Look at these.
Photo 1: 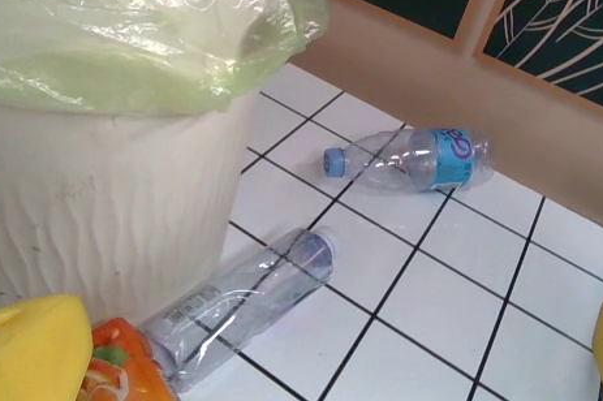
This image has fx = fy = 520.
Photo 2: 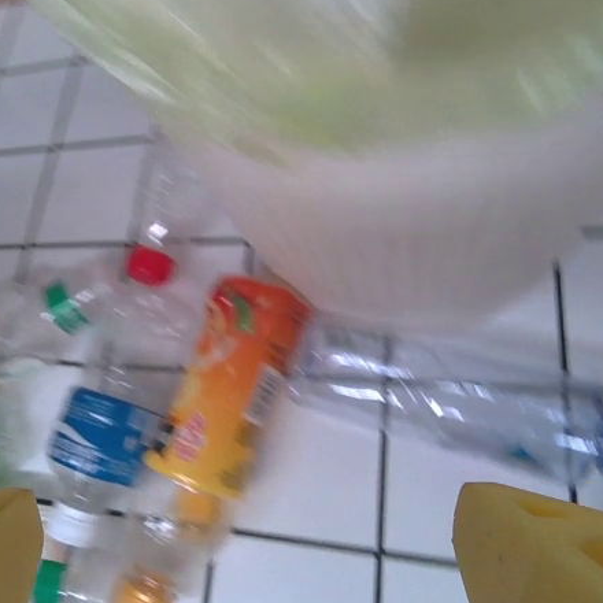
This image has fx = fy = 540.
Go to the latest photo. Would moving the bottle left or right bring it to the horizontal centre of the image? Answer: left
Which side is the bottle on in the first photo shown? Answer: right
